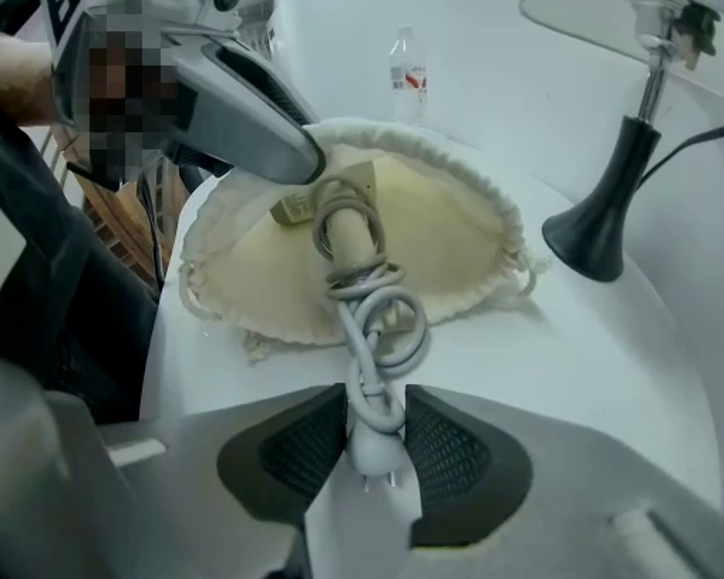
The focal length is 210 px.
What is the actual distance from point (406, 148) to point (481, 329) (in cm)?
12.5

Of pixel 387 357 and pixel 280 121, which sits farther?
pixel 387 357

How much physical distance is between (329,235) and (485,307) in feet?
0.412

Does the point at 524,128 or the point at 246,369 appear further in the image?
the point at 524,128

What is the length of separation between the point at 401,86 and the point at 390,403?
49.4 cm

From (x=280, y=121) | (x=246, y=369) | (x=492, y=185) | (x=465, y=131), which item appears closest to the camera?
(x=280, y=121)

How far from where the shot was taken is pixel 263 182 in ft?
0.316

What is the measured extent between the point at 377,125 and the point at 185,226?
40.4 cm

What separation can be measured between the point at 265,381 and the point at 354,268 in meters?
0.103

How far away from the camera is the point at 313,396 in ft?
0.319

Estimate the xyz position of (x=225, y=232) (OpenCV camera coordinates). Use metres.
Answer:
(-0.080, -0.033, 0.113)

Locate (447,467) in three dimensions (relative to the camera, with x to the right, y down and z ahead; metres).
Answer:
(0.033, 0.072, 0.068)

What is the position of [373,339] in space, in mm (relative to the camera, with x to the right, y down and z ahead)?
(6, 29, 122)

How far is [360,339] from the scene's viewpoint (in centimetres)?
11.7

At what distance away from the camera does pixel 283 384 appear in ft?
0.453

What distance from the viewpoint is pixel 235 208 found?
0.339 feet

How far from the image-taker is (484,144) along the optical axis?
0.320 metres

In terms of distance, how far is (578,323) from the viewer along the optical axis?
12.0 cm

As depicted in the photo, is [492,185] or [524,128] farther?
[524,128]

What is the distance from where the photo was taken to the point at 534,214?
0.662 feet

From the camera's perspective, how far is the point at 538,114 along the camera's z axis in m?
0.197

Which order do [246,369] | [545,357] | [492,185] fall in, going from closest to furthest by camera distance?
1. [492,185]
2. [545,357]
3. [246,369]

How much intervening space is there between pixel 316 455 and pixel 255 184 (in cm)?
13.3
